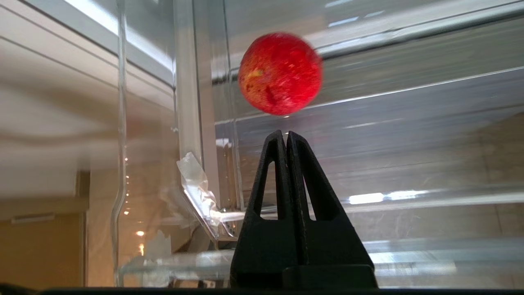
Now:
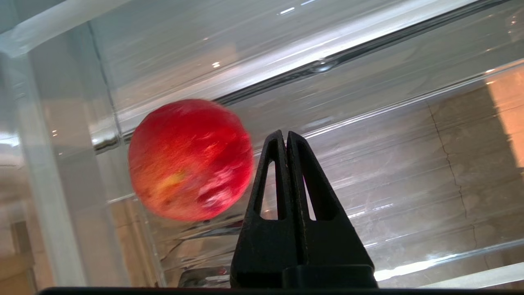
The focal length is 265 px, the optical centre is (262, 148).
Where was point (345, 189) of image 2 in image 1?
[387, 139]
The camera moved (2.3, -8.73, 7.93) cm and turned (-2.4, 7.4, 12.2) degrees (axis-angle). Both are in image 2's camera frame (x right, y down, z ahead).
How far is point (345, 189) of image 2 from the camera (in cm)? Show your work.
Match in image 1: (387, 139)
Lens distortion: small
With the camera's turn undone = (387, 139) rotated by (2.4, -7.4, -12.2) degrees = (342, 107)
Disparity in y = 107 - 189 = -82 px
Pixels from centre = 107 - 148 = -41 px
Depth = (focal length · move down - pixels from centre · move ahead) / disparity = (265 · (-8.73) - (-41) · 7.93) / (-82) = (-2313.45 - (-325.13)) / (-82) = -1988.32 / (-82) = 24.2 cm
